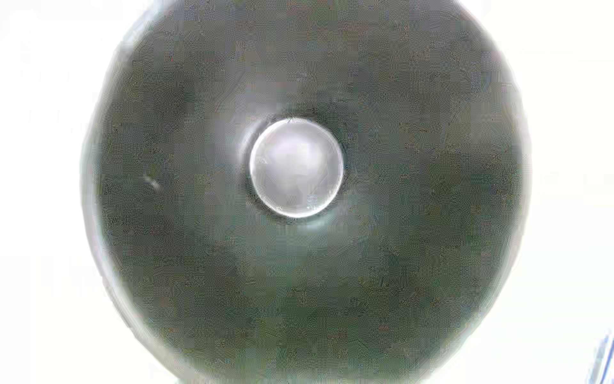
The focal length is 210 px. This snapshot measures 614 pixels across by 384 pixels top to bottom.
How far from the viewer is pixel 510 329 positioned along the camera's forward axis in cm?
16.8

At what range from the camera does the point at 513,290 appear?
16.4 cm

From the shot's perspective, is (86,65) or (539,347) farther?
(539,347)

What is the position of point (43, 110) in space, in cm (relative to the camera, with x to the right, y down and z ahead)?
(-16.9, -4.7, 14.2)

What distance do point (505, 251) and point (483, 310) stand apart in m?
0.016

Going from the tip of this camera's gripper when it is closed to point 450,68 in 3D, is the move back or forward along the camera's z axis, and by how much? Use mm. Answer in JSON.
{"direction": "back", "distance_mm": 34}

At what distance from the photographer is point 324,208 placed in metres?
0.145

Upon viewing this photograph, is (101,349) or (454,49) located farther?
(101,349)

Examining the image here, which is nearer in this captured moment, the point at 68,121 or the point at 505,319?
the point at 68,121

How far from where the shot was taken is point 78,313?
0.157 m

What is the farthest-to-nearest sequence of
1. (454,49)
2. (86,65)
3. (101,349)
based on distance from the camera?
1. (101,349)
2. (86,65)
3. (454,49)

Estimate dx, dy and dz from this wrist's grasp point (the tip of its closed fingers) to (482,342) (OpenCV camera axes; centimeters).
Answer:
(14.6, 6.5, 7.4)

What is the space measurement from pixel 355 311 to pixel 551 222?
19.1 cm

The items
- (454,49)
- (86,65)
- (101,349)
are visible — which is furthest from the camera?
(101,349)

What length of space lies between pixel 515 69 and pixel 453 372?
0.715 feet

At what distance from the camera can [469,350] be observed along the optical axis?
169 mm

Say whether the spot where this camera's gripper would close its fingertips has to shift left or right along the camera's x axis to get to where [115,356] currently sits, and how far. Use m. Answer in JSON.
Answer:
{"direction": "left", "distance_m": 0.137}

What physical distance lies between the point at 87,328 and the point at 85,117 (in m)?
0.143

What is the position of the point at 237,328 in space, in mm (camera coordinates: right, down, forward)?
(-18, 39, 63)

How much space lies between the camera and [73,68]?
0.459 feet

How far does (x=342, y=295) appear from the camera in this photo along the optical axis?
0.084 m

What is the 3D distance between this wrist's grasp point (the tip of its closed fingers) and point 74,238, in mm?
167

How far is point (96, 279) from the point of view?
0.506 ft

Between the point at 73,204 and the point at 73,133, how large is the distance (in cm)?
4.6

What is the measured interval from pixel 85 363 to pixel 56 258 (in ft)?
0.264

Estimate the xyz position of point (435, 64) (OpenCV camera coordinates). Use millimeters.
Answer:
(40, -34, 63)

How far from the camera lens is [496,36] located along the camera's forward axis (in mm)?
145
